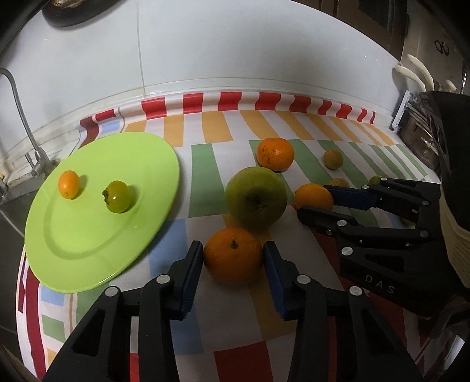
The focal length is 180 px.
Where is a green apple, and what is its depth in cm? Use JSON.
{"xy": [255, 192], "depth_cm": 12.6}
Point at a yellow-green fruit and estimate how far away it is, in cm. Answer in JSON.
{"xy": [332, 157], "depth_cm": 20.3}
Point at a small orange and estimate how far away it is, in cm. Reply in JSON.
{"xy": [275, 153], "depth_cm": 17.9}
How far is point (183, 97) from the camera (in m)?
0.26
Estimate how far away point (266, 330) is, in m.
0.10
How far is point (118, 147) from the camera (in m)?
0.20
